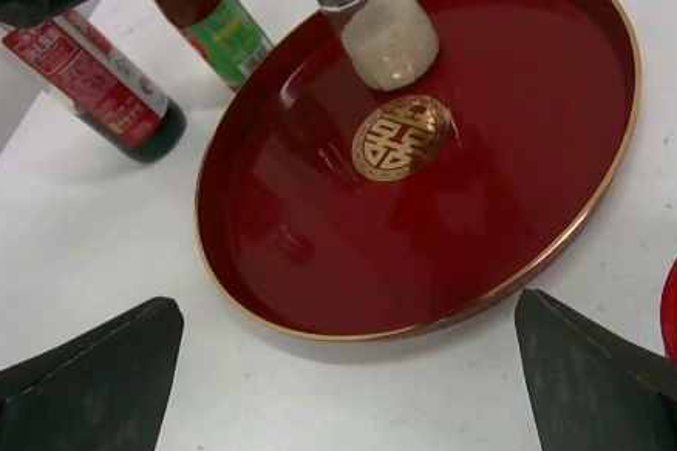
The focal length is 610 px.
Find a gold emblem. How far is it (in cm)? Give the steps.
Position in the image: (401, 136)
Edge pixels: (357, 169), (442, 105)
Size in pixels = √((442 - 357)² + (169 - 105)²) = 106 px
True size ≈ 7.0 cm
Distance from the camera = focal length · true size / size in pixels = 610 · 7.0 / 106 = 40.3 cm
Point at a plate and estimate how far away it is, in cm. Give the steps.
Position in the image: (362, 213)
Edge pixels: (208, 265), (634, 34)
Size in pixels = √((634 - 208)² + (265 - 34)²) = 485 px
True size ≈ 29.0 cm
Distance from the camera = focal length · true size / size in pixels = 610 · 29.0 / 485 = 36.5 cm
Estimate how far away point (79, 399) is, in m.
0.098
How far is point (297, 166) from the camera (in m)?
0.437
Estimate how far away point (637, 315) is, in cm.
28.1
